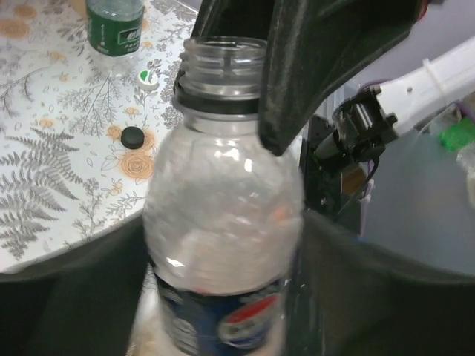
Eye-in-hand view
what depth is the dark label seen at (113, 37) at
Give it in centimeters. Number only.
36.0
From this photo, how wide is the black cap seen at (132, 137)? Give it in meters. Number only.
0.029
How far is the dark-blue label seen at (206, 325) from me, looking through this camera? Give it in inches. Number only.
3.9
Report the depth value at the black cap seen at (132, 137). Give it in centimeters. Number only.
38.5
